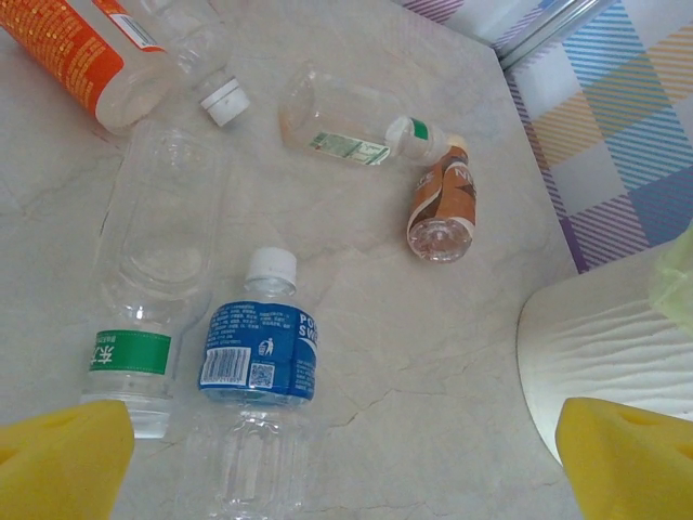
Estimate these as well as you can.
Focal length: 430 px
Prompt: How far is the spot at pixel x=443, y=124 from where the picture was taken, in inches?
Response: Estimated at 20.4 in.

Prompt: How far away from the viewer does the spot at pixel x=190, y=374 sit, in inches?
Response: The depth is 9.9 in.

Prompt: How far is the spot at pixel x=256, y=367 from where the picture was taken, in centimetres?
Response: It's roughly 21.7 cm from the lens.

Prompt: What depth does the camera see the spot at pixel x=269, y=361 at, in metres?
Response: I'd say 0.219 m.

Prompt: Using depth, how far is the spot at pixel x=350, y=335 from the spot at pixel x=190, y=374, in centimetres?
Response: That's roughly 12.6 cm.

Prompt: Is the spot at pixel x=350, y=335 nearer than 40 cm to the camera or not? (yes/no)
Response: Yes.

